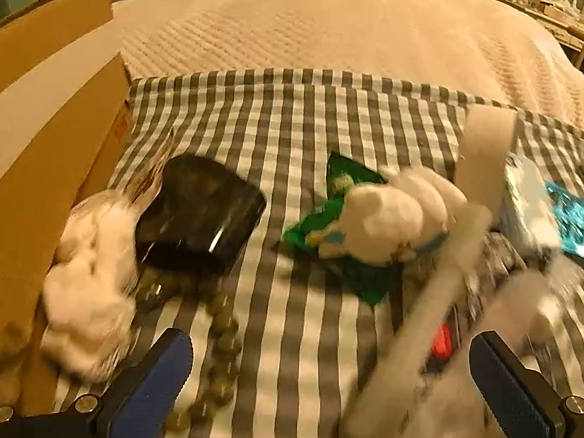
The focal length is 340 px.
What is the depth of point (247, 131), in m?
0.251
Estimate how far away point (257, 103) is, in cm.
27.3
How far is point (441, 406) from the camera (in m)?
0.129
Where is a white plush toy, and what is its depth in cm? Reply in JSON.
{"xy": [384, 225], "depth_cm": 14.9}
